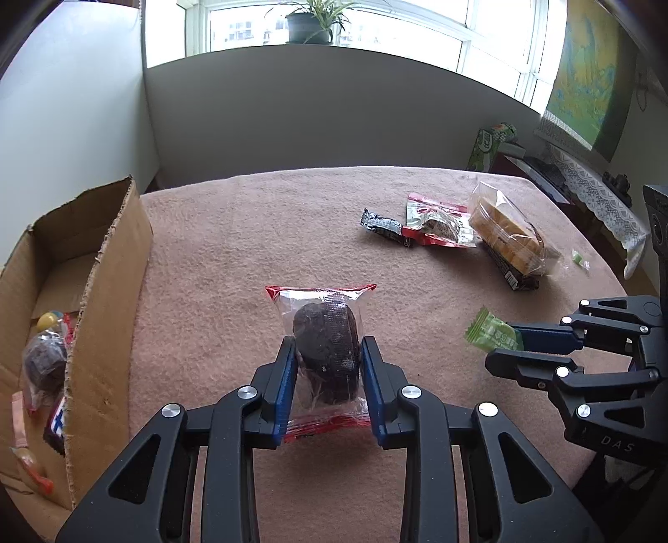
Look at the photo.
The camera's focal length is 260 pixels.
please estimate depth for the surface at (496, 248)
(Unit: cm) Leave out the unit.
18.7
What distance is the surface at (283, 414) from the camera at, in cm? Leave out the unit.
7.8
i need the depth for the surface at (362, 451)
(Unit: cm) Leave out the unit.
11.0
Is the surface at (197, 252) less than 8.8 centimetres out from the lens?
no
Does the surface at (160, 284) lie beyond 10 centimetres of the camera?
yes
